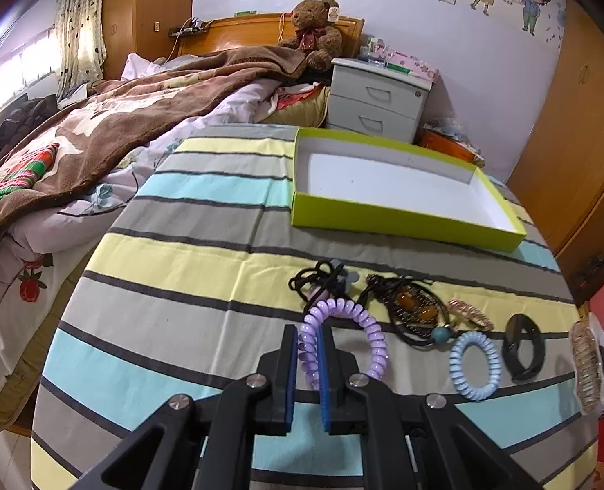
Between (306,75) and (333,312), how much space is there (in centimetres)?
116.2

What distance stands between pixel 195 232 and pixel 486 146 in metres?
1.53

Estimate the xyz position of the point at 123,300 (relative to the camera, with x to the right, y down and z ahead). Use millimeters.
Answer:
(-135, 39, 152)

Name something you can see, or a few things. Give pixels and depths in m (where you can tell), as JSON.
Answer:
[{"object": "small pink clip", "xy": [470, 312], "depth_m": 0.169}, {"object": "brown blanket", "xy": [85, 128]}, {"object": "open green box", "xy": [391, 220], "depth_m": 0.207}, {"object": "purple spiral hair tie", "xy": [371, 332]}, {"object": "grey nightstand", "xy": [381, 102], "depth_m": 0.862}, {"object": "black bangle", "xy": [522, 346]}]

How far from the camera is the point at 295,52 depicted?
3.080 feet

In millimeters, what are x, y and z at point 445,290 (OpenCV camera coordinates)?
(122, 37, 187)

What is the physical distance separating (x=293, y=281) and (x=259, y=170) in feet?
0.52

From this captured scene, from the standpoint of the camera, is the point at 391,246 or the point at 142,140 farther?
the point at 142,140

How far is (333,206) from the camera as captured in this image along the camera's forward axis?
0.647 ft

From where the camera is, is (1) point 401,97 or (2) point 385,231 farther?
(1) point 401,97

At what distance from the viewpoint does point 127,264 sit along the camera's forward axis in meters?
0.17

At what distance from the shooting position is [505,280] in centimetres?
20.2

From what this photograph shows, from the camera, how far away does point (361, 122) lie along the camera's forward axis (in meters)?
0.96

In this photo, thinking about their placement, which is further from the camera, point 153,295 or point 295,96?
point 295,96

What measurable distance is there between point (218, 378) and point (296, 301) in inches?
2.88

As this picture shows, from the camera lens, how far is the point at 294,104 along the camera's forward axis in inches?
33.70

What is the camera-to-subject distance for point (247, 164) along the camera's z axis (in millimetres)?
284

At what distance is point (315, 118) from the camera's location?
38.05 inches
